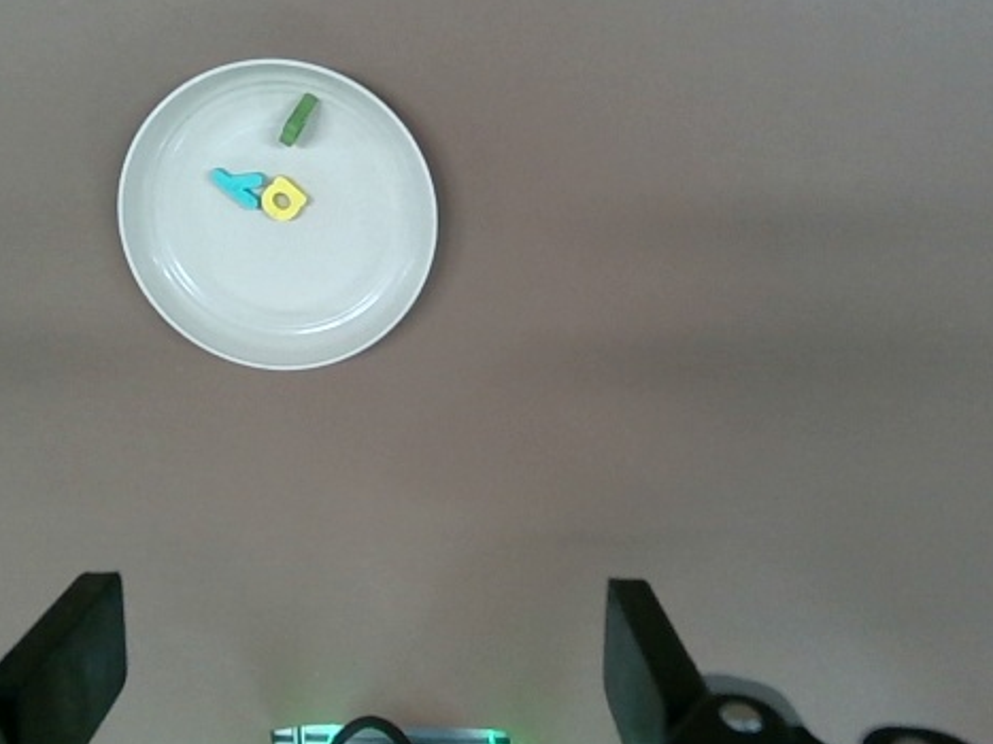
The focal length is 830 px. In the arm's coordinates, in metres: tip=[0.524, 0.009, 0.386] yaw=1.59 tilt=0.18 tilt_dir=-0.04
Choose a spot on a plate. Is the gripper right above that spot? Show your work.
Plate: pixel (300, 294)
Going straight down, the gripper lands at: (408, 217)
Error right in the picture: about -0.073 m
Error up in the picture: about -0.053 m
Picture right, in the arm's axes = (cos(yaw), sin(yaw)) = (cos(1.59), sin(1.59)) = (-0.019, 1.000)
Picture up, in the arm's axes = (-sin(yaw), cos(yaw)) = (-1.000, -0.019)
Move = error right * picture right + error up * picture up = -0.073 * (-0.019, 1.000) + (-0.053) * (-1.000, -0.019) = (0.054, -0.072) m
Target = tip + move = (0.524, 0.009) + (0.054, -0.072) = (0.578, -0.063) m
Length of the move = sqrt(0.054^2 + (-0.072)^2) = 0.090 m
Lined up (within 0.02 m)? 0.090 >= 0.02, so no
